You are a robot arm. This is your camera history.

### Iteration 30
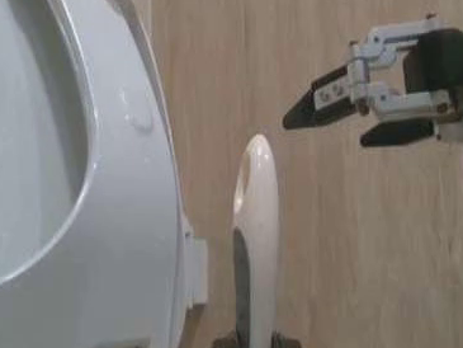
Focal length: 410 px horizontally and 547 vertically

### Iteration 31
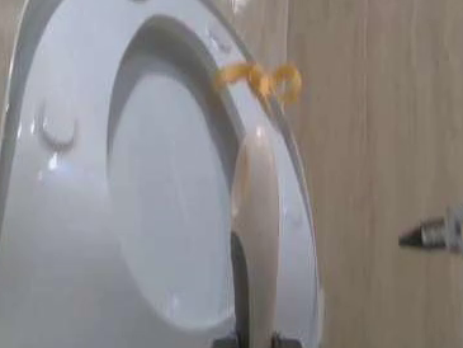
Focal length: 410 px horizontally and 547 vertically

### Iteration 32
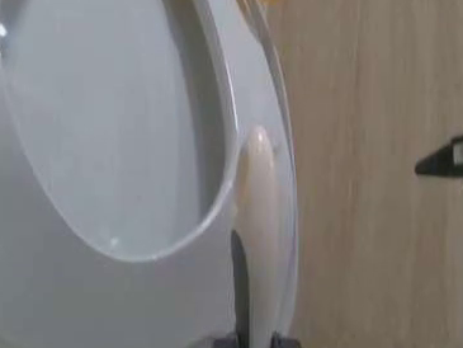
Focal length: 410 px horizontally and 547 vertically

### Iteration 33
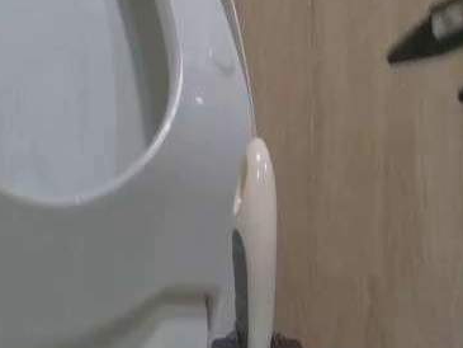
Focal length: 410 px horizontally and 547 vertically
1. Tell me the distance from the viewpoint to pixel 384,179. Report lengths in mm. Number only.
599
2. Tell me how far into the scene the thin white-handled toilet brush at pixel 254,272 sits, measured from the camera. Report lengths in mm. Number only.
162
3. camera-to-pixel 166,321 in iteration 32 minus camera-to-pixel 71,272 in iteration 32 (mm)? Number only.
53
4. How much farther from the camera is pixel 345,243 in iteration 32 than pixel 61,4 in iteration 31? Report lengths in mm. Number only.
276
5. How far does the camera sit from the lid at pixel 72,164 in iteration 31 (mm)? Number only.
371
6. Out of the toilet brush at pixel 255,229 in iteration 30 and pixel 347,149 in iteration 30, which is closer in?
toilet brush at pixel 255,229 in iteration 30
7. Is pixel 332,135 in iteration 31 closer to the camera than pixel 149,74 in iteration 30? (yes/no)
No
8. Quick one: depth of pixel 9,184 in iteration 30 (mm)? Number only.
355
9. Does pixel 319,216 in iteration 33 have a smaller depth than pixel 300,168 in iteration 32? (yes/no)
Yes
